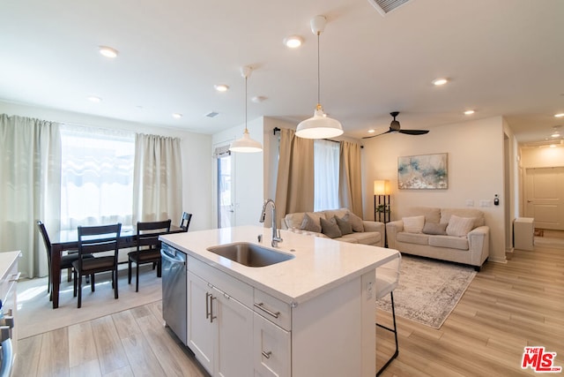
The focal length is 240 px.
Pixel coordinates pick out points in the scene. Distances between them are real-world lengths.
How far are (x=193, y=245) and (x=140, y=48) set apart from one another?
73.6 inches

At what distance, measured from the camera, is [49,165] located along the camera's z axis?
3943 mm

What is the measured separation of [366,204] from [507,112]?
3.30 metres

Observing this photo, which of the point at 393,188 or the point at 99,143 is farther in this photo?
the point at 393,188

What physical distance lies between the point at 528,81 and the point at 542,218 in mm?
7335

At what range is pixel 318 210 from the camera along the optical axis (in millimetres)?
5367

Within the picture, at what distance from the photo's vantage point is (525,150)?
7.89 meters

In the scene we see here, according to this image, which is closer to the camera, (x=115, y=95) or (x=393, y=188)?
(x=115, y=95)

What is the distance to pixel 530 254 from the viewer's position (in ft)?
16.2

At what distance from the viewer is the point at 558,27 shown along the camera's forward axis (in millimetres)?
1982

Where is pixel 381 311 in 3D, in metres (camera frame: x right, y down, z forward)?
(1.12, 1.38, 2.76)

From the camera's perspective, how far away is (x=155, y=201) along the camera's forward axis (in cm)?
497

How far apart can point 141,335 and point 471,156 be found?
5978mm

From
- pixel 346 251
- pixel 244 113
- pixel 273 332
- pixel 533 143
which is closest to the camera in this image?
pixel 273 332

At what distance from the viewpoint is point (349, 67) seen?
8.66 feet

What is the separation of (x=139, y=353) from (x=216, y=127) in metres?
4.16

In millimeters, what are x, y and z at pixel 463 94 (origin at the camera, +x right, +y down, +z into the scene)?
(2521, -1313, 3395)

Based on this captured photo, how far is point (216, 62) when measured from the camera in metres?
2.52

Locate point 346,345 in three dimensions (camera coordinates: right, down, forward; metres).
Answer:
(0.37, 0.90, 1.40)

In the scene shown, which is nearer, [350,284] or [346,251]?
[350,284]

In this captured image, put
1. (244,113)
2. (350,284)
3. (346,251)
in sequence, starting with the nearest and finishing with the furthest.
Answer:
(350,284)
(346,251)
(244,113)

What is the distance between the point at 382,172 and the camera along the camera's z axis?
6098mm

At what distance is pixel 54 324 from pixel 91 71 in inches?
107
